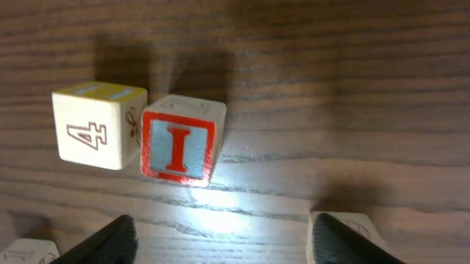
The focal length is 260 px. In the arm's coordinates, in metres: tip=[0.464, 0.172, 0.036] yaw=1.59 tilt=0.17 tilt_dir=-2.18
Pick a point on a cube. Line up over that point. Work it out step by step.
Cube: at (98, 107)
Going straight down, the gripper lands at: (232, 177)
Gap right in the picture: about -0.051 m
Gap up in the picture: about 0.043 m
Picture right, in the arm's axes = (cos(yaw), sin(yaw)) = (cos(1.59), sin(1.59)) = (-0.019, 1.000)
Picture up, in the arm's axes = (-sin(yaw), cos(yaw)) = (-1.000, -0.019)
Move = gap right * picture right + gap up * picture up = -0.051 * (-0.019, 1.000) + 0.043 * (-1.000, -0.019) = (-0.042, -0.052) m
Target = tip + move = (0.464, 0.172) + (-0.042, -0.052) = (0.422, 0.120) m
Length of the move = sqrt((-0.042)^2 + (-0.052)^2) = 0.067 m
Lined up to begin with (within 0.02 m)? 0.067 >= 0.02, so no
